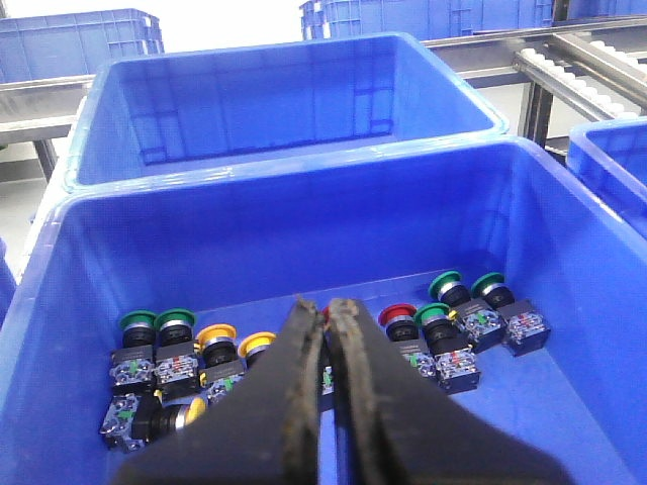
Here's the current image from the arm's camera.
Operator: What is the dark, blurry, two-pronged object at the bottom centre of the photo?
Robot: The robot's or hand-held gripper
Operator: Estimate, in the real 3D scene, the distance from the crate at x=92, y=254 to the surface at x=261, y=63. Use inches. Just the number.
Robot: 14.4
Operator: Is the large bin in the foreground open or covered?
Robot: Open
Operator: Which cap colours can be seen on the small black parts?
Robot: Green, red and yellow-orange
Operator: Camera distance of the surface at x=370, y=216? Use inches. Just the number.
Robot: 18.9
